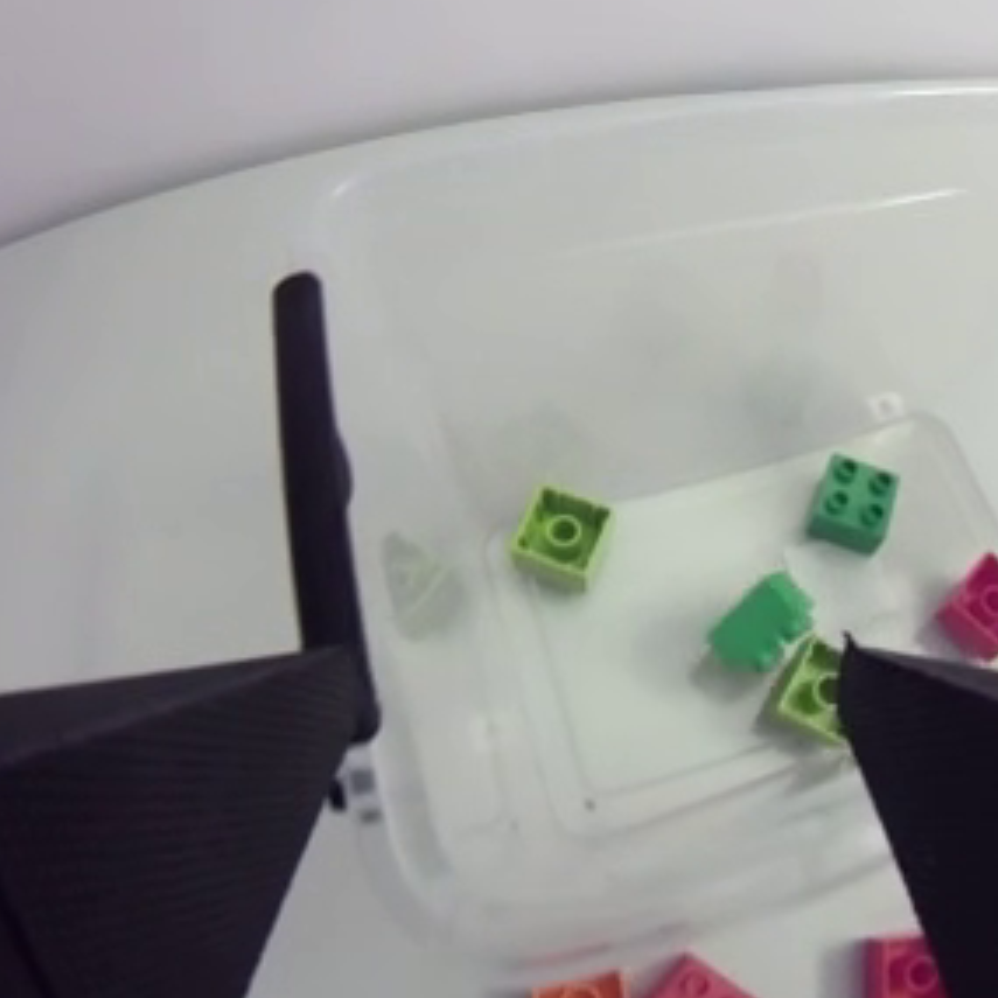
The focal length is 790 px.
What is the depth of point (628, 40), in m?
0.463
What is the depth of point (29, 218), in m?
0.445
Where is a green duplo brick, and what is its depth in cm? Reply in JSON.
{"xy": [751, 639], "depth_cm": 28.5}
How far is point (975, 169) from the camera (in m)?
0.239
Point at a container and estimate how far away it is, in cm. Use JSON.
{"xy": [674, 295], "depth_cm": 25.2}
